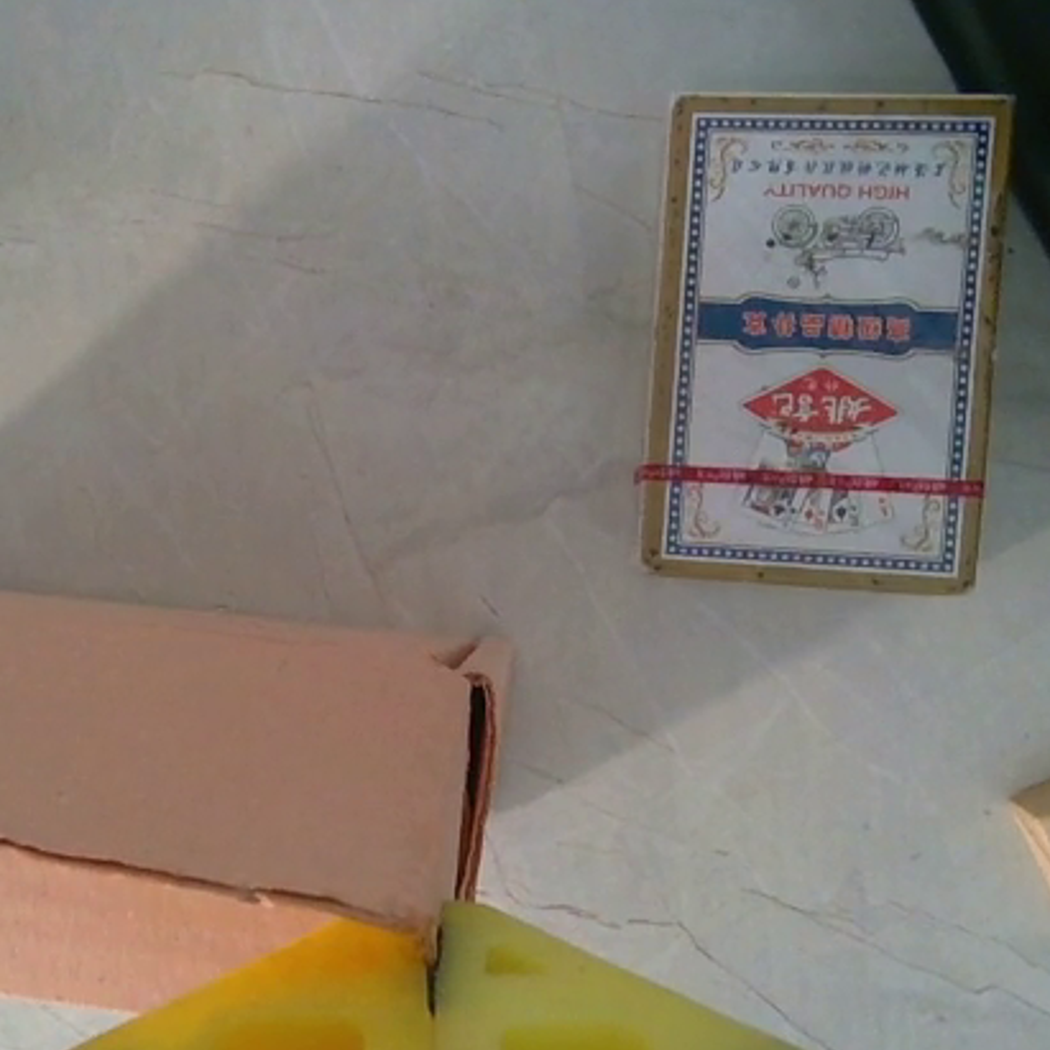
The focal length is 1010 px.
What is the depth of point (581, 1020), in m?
0.07
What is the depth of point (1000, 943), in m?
0.20
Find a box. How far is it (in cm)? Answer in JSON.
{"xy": [836, 223], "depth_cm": 17.8}
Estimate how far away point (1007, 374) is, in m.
0.19
